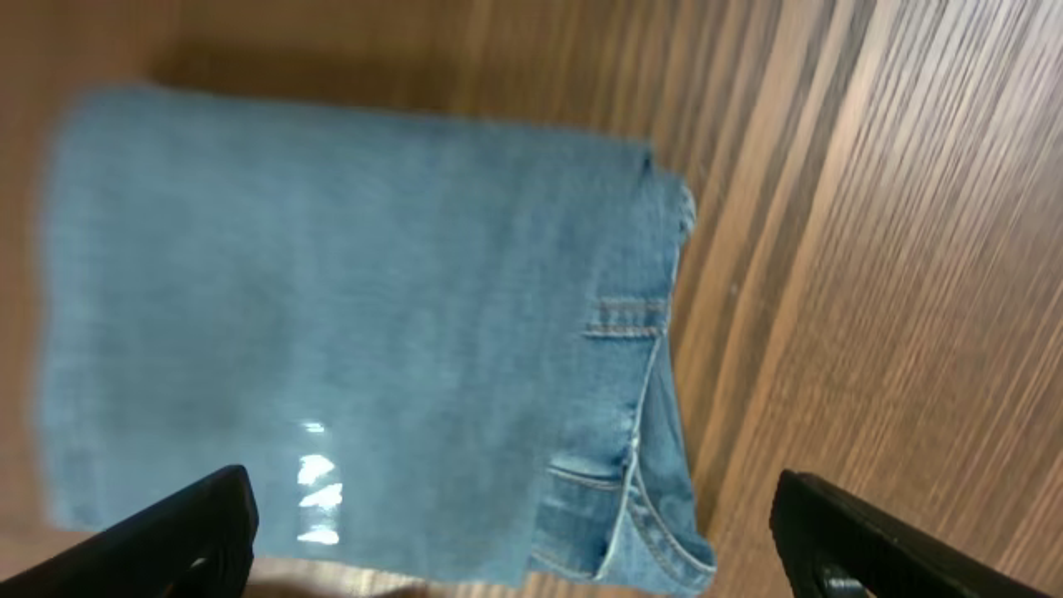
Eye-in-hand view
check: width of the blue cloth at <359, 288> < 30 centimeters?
yes
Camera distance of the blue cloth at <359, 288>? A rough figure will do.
7 inches
